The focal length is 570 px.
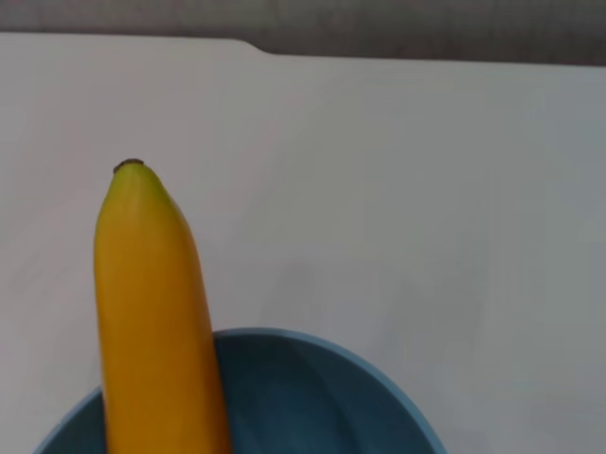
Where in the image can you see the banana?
(156, 303)

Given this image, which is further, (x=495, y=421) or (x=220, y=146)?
(x=220, y=146)

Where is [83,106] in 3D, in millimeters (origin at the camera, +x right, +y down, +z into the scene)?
(-201, -109, 516)

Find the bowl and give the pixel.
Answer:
(312, 398)

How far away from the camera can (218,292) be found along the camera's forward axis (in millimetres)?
325

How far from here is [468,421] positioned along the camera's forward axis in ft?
0.809

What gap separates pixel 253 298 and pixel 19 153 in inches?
10.99

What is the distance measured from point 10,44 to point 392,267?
54.6 centimetres

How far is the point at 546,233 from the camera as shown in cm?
31.7

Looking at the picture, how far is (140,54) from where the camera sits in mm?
569

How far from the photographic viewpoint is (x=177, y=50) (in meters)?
0.559

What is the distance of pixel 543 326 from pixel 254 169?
0.714 feet

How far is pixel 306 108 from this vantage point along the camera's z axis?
0.451m

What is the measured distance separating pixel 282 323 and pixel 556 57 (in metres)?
0.332

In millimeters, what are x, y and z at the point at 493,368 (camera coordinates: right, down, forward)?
(84, 64, 262)

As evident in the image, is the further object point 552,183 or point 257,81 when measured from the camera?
point 257,81

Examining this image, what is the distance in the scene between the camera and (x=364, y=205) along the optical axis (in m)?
0.358

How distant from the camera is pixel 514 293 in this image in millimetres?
291

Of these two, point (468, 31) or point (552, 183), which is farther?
point (468, 31)
